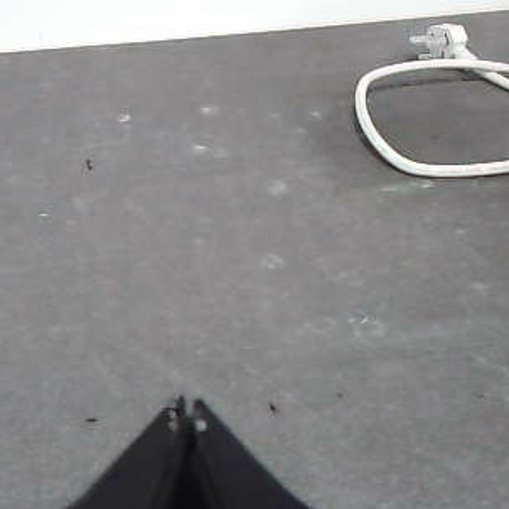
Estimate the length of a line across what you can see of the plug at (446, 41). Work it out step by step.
True size: about 4.5 cm
Edges: (410, 41), (467, 41)
Size in pixels = 467 - 410 = 57 px
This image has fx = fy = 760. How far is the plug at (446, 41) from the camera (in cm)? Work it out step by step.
Depth = focal length * true size / size in pixels = 760 * 4.5 / 57 = 60.0 cm
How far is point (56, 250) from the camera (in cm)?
42.1
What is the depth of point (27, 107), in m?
0.610
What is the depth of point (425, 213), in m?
0.435
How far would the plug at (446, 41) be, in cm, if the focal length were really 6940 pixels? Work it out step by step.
Depth = focal length * true size / size in pixels = 6940 * 4.5 / 57 = 547.9 cm
